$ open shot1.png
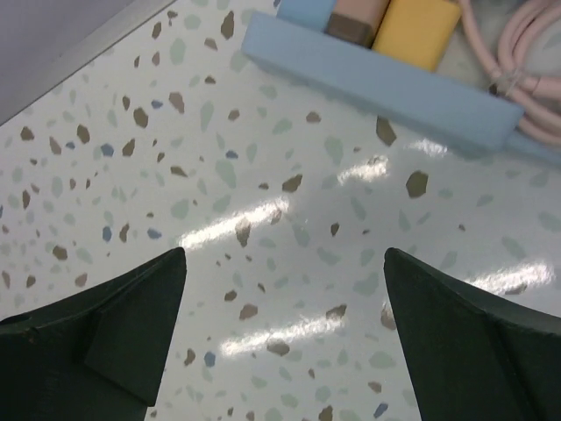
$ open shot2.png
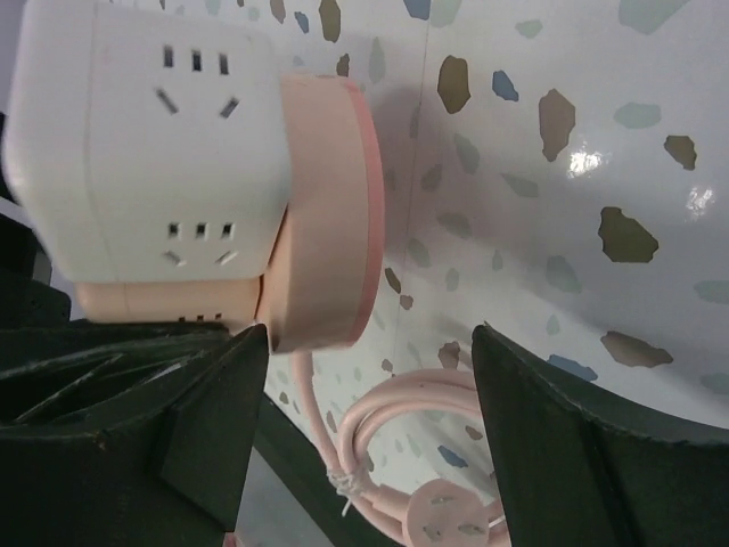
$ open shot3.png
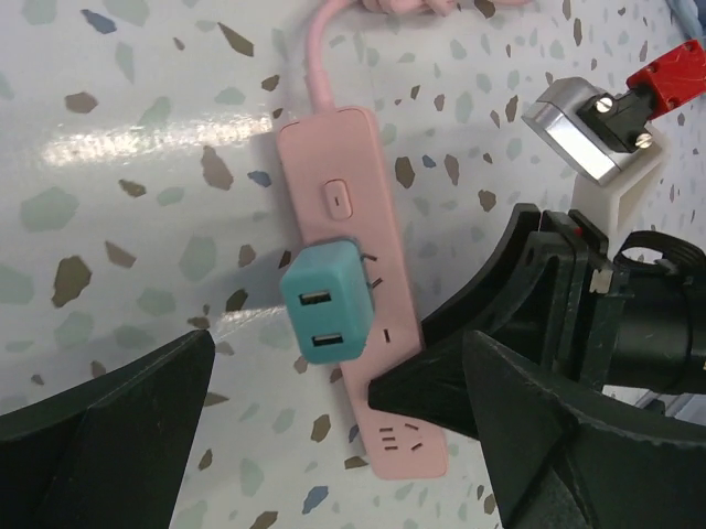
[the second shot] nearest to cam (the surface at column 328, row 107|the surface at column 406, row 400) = surface at column 328, row 107
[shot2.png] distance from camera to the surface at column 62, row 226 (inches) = 4.1
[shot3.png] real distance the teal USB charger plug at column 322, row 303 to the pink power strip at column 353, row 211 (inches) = 2.0
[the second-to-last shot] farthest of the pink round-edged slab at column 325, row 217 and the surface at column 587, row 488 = pink round-edged slab at column 325, row 217
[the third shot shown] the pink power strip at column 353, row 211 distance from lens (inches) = 7.6
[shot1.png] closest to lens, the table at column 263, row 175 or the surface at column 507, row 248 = surface at column 507, row 248
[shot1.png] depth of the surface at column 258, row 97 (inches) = 10.6
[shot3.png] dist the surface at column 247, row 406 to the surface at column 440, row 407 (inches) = 3.8
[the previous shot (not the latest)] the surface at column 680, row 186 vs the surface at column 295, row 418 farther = surface at column 295, row 418
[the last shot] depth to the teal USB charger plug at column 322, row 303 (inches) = 6.4
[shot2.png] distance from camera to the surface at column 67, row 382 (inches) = 6.2
